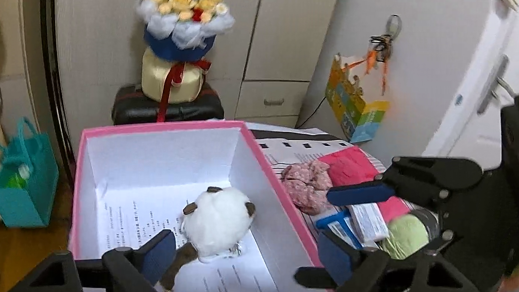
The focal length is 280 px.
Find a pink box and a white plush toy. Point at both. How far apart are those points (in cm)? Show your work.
Pink box: pixel (137, 176), depth ≈ 36.6 cm
White plush toy: pixel (214, 224), depth ≈ 30.2 cm
Difference in the image plane ≈ 12.4 cm
Depth difference = 36.6 - 30.2 = 6.4 cm
Straight-line distance = √(difference in the image plane² + depth difference²) = √(12.4² + 6.4²) = 14.0 cm
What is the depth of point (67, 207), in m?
1.035
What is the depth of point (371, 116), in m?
0.843
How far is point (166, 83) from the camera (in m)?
0.759
